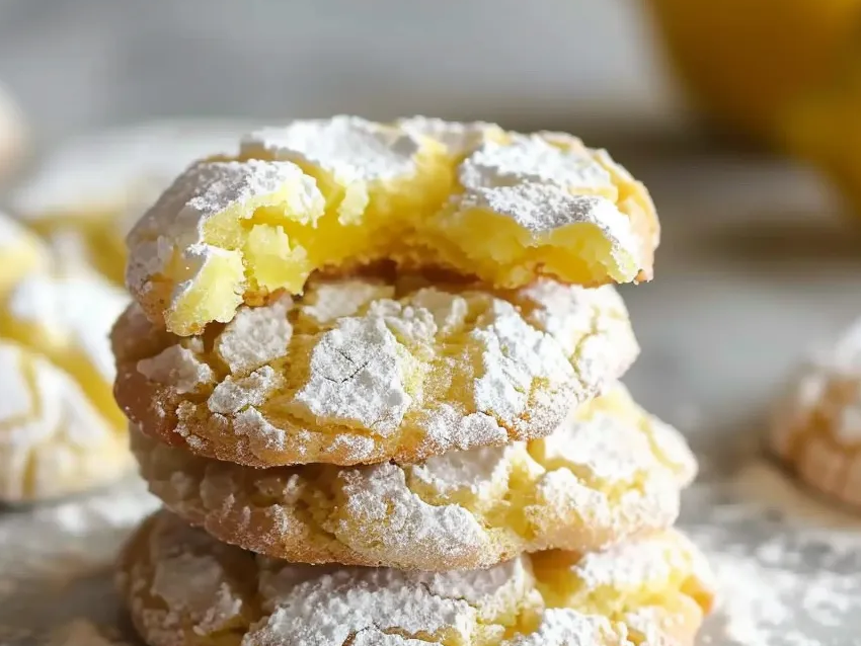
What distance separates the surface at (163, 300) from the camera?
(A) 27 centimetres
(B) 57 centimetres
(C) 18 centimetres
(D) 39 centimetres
A
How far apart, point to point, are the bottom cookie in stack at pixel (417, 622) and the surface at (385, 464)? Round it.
2 centimetres.
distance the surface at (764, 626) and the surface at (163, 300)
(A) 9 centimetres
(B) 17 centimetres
A
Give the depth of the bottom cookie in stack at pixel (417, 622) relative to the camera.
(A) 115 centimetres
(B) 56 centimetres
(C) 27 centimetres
C
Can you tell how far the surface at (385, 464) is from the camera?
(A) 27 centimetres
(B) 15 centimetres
A
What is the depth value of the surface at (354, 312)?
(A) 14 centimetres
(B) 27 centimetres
B
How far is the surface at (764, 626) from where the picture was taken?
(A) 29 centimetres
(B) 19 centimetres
A
